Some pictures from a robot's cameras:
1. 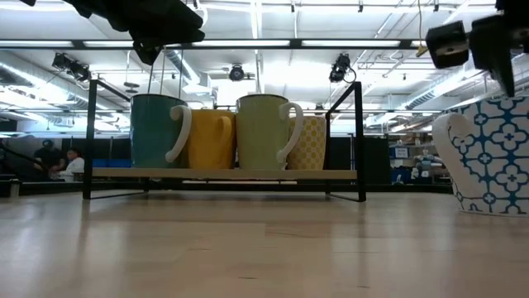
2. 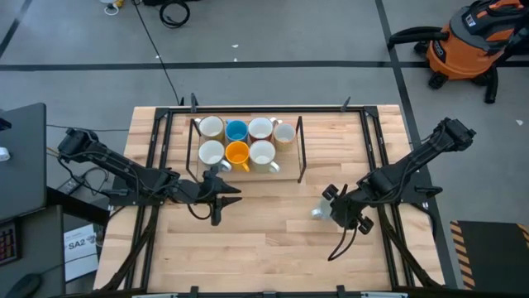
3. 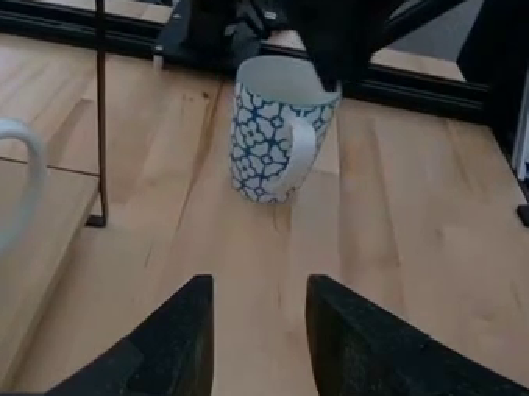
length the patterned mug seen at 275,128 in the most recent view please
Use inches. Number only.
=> 5.0
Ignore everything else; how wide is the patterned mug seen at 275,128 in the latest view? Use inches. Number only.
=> 3.0
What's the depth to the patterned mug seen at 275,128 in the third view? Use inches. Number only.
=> 15.4
